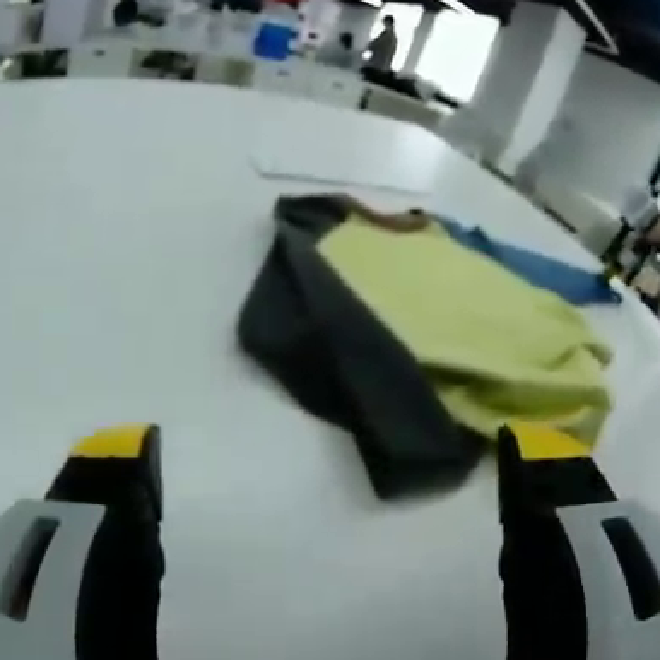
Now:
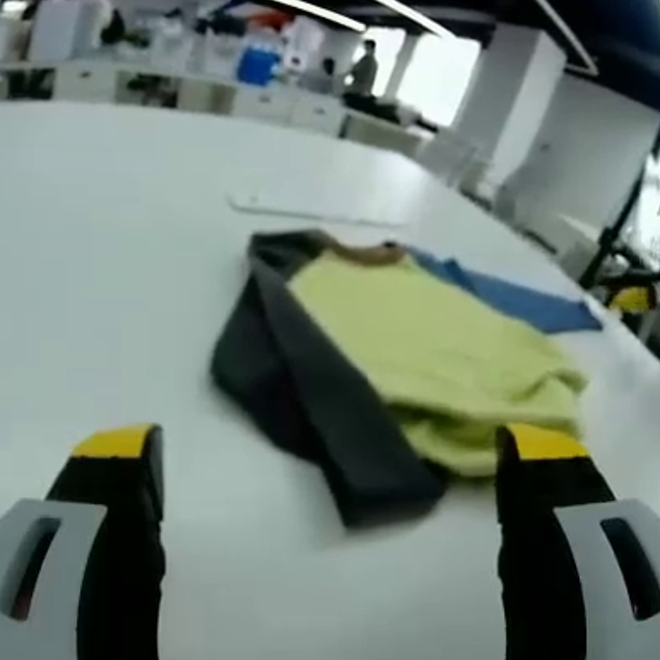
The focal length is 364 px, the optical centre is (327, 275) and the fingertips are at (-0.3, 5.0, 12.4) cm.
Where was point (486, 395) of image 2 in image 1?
[517, 362]
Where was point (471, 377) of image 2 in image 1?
[501, 343]
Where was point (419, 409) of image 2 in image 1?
[454, 373]
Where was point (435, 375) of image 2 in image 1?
[466, 340]
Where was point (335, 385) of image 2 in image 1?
[368, 346]
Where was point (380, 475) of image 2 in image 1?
[415, 441]
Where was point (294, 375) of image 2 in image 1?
[325, 335]
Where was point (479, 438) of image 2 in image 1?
[511, 405]
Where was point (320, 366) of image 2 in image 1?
[352, 327]
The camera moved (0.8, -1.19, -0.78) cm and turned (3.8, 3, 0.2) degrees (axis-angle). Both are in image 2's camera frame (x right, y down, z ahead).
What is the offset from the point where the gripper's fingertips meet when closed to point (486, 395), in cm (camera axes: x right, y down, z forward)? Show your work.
In image 1: (517, 362)
Lens distortion: too large to triangulate
Depth by eye ≈ 26.7 cm
Right of the camera ≈ 13.1 cm
Down from the camera ≈ 9.8 cm
Offset = (right, down, depth) - fingertips = (13.1, 9.8, 26.7) - (-0.3, 5.0, 12.4) = (13.4, 4.8, 14.3) cm
Is that point where the fingertips would close? no
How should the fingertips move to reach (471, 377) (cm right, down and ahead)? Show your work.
In image 1: (501, 343)
Lens distortion: too large to triangulate
Depth by eye ≈ 29.2 cm
Right of the camera ≈ 12.6 cm
Down from the camera ≈ 8.8 cm
Offset = (right, down, depth) - fingertips = (12.6, 8.8, 29.2) - (-0.3, 5.0, 12.4) = (12.9, 3.8, 16.8) cm
Is that point where the fingertips would close? no
